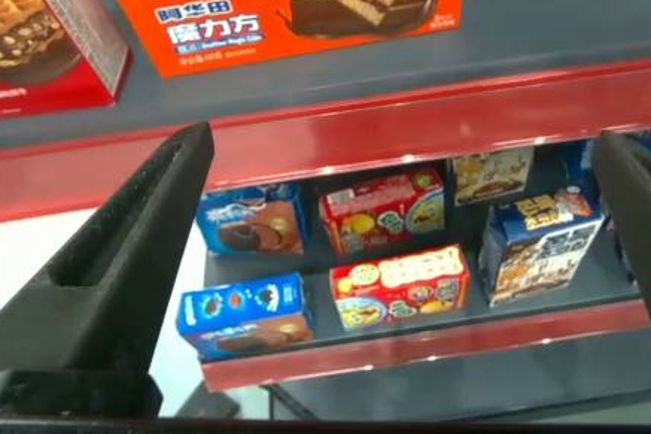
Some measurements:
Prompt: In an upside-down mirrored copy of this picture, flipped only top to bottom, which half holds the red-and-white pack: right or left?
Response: left

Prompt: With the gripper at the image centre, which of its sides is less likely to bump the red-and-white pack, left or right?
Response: right

